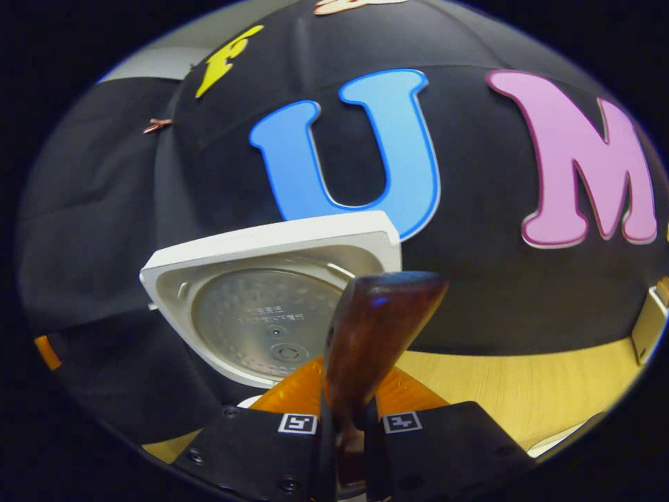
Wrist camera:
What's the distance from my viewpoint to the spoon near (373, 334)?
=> 60 mm
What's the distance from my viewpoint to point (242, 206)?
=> 416 mm
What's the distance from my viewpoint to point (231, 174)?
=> 391 mm
